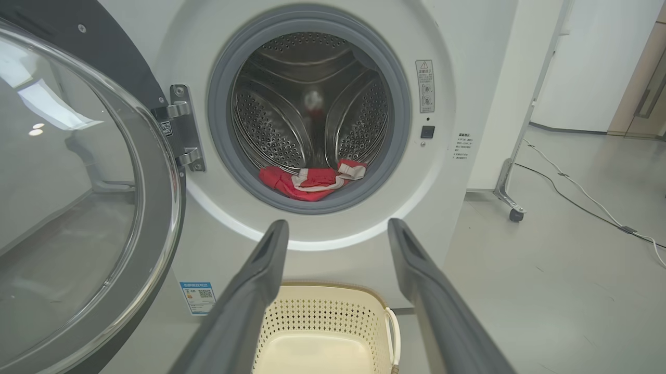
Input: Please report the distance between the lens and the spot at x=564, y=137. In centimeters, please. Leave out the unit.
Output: 214.0
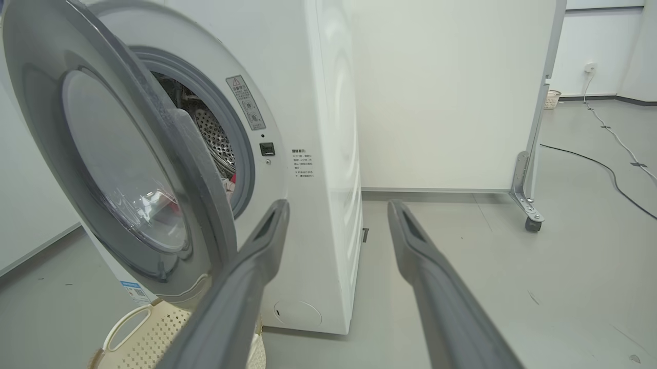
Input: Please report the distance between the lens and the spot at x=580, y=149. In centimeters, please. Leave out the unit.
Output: 117.4
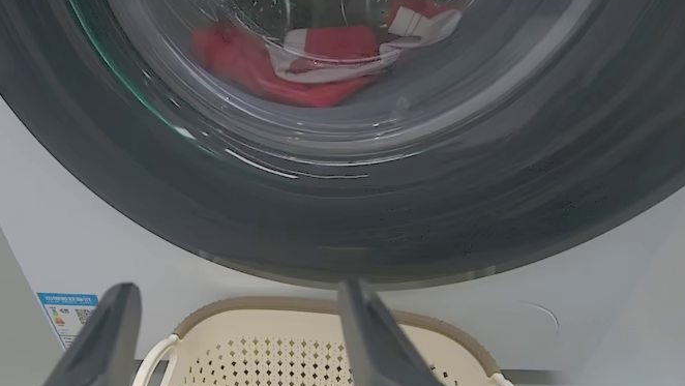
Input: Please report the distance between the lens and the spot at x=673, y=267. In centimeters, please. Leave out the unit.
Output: 72.9
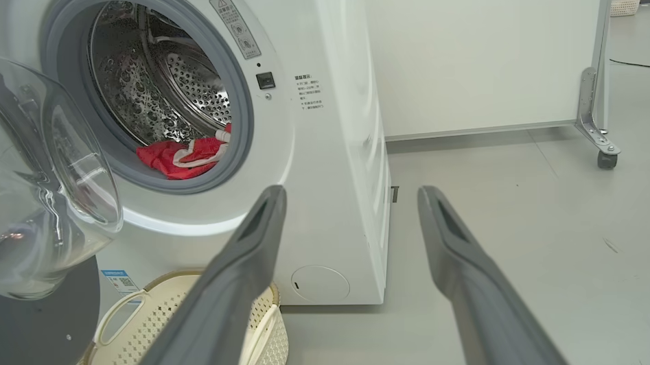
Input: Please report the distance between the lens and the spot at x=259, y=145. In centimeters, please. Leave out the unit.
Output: 48.2
